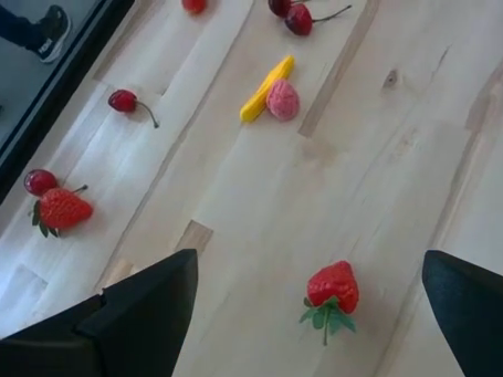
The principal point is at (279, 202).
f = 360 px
**Question:** Please report the offset of the yellow strip from the fingertips as a signed x, y, z triple in metres along the camera axes x forward, y left, z up.
**Answer:** (0.175, 0.020, 0.112)

**Question:** What is the position of the pinkish berry relative to the gripper's fingertip point, as x, y, z in metres with camera axes x forward, y left, z up?
**Answer:** (0.161, 0.006, 0.096)

